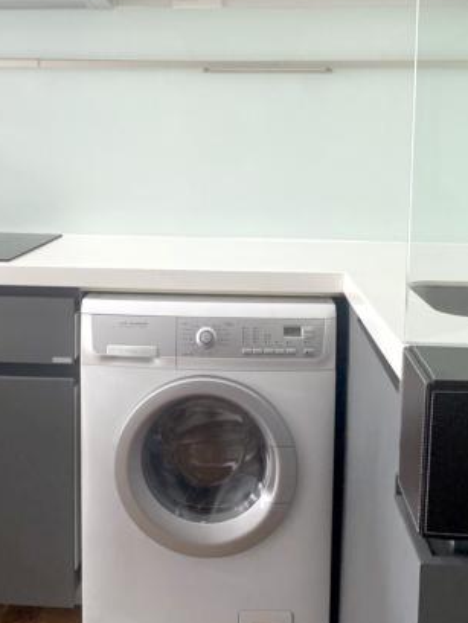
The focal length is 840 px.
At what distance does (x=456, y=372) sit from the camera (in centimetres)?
93

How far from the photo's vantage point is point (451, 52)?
196 centimetres

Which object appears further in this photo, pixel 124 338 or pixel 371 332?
pixel 124 338

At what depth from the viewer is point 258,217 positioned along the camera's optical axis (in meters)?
2.46

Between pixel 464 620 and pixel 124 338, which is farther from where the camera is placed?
pixel 124 338

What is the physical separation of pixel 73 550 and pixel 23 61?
1359mm

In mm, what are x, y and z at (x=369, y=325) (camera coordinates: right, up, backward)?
(237, -23, -1486)

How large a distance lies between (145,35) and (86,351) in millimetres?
1016

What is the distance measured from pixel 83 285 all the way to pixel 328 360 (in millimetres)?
578

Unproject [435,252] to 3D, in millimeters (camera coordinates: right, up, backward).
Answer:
(347, 104, -1464)

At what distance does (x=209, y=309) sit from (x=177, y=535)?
1.71 feet

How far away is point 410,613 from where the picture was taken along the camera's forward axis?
1010 mm

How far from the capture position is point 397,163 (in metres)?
2.42

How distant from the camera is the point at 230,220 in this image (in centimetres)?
246

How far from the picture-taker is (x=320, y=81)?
238 centimetres

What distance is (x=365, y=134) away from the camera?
7.89ft

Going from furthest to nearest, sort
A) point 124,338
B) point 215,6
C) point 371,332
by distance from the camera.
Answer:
1. point 215,6
2. point 124,338
3. point 371,332

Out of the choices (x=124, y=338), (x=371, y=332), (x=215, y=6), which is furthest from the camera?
(x=215, y=6)

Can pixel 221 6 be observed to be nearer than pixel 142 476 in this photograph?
No

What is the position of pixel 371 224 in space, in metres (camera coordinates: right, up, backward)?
(0.40, 0.25, -2.45)

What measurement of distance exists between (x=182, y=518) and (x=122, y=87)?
1.23 meters

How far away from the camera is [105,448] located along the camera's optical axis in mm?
1924

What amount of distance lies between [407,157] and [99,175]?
91 cm
